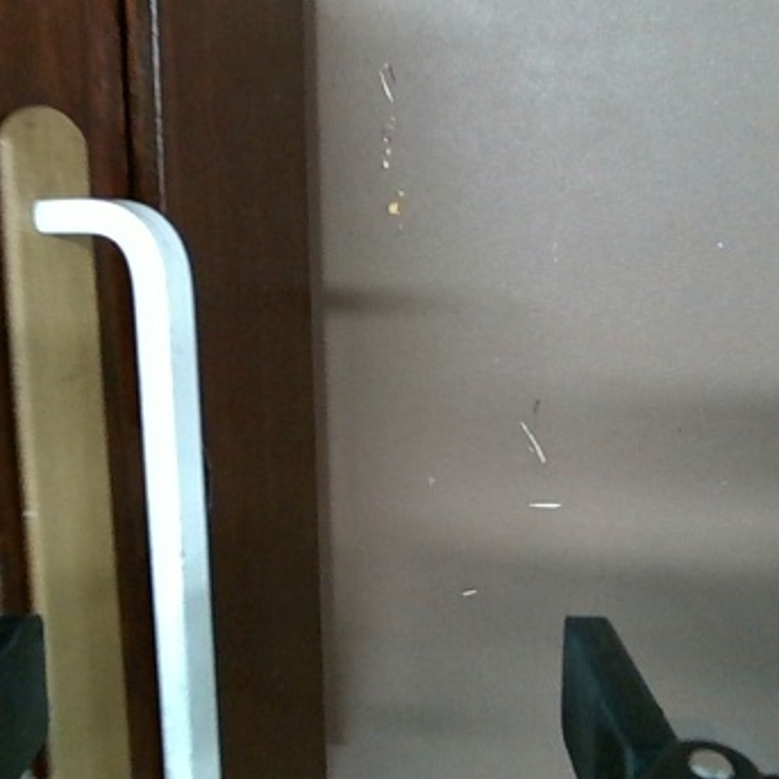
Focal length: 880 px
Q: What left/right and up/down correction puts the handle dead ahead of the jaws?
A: 0.035 metres left, 0.074 metres up
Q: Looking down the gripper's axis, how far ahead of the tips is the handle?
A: About 0.025 metres
